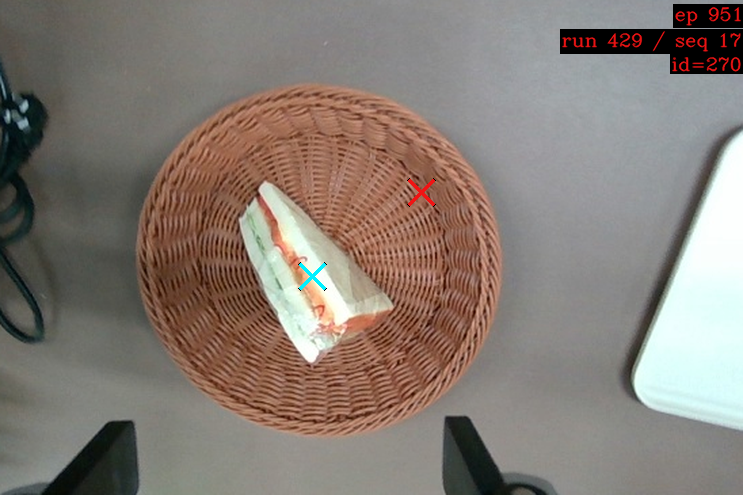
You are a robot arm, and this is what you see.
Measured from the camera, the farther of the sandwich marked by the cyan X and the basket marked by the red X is the basket.
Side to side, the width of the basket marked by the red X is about 29.1 cm.
